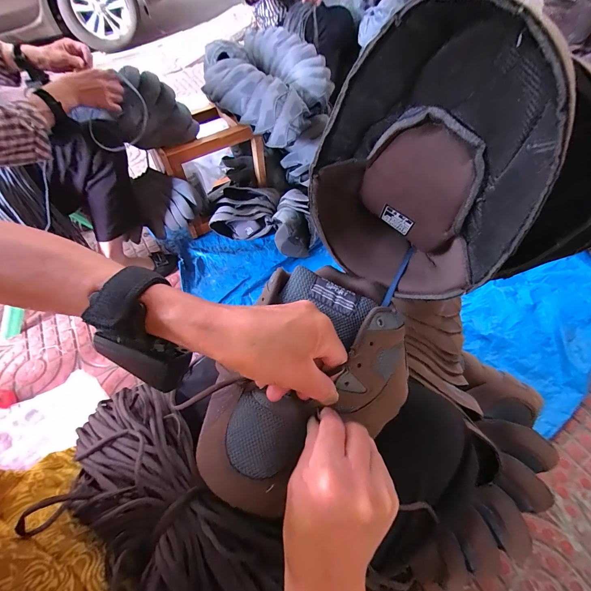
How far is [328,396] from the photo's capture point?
0.23m

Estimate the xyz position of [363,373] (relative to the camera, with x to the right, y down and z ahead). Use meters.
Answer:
(0.054, 0.062, 0.246)

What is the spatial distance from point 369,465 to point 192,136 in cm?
96.3

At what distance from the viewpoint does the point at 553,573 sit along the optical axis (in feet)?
1.81

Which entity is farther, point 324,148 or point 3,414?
point 3,414

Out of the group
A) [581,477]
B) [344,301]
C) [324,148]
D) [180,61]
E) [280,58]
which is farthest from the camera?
[180,61]

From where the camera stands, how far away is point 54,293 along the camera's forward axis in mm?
195

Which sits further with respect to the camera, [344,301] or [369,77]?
[344,301]

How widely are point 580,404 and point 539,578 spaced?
14.47 inches

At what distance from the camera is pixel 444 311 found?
0.43 m

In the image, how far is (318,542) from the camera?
0.18 meters

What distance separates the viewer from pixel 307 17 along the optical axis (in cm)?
111.1

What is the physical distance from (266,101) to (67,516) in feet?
3.02

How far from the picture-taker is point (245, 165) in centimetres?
103.3

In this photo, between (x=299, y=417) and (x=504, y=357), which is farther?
(x=504, y=357)

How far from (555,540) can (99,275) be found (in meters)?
0.87

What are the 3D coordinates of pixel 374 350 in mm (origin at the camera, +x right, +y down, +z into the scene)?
(64, 45, 248)

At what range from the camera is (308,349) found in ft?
0.67

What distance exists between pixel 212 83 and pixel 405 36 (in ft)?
2.98

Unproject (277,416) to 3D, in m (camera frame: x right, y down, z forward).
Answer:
(-0.014, 0.097, 0.245)

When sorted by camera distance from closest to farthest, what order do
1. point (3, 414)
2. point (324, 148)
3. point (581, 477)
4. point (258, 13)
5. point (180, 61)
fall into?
point (324, 148)
point (581, 477)
point (3, 414)
point (258, 13)
point (180, 61)

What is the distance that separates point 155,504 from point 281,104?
89.0cm

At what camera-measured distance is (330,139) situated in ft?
0.73
